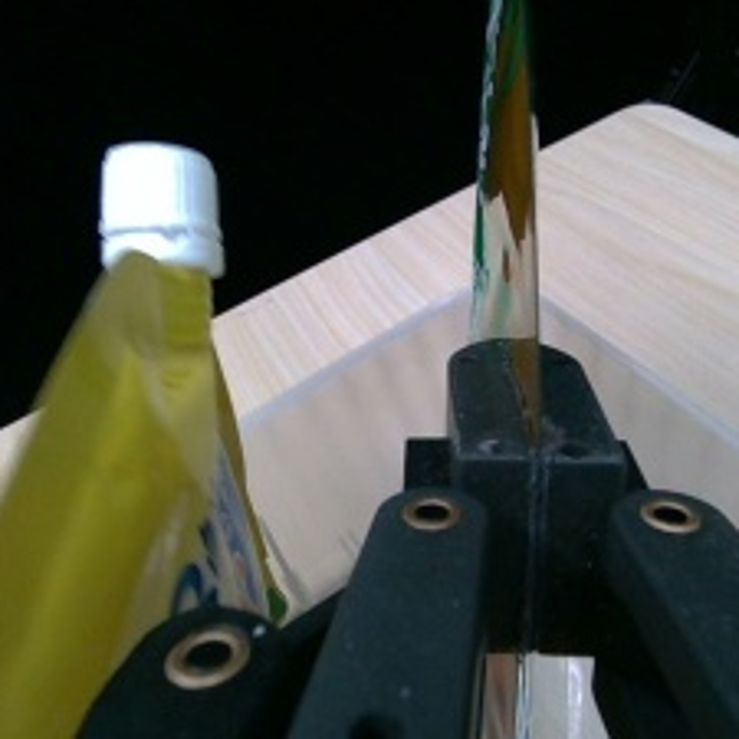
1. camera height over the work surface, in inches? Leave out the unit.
10.0
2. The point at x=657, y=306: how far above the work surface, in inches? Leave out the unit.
0.0
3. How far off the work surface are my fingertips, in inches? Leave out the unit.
6.7
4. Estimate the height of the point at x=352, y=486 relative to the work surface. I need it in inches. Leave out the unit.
1.5
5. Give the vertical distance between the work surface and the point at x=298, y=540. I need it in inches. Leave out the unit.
1.2
